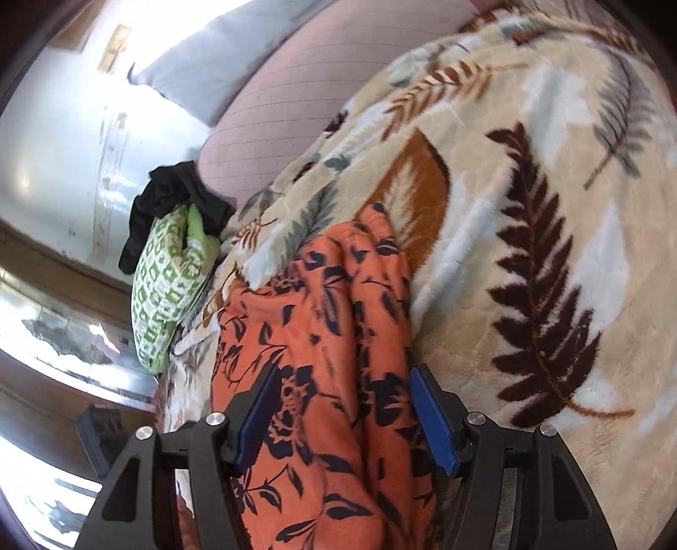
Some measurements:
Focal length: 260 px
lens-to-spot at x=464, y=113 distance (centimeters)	17.7
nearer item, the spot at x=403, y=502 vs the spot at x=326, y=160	spot at x=403, y=502
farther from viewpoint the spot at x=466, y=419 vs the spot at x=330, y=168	spot at x=330, y=168
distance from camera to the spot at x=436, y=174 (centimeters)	19.5
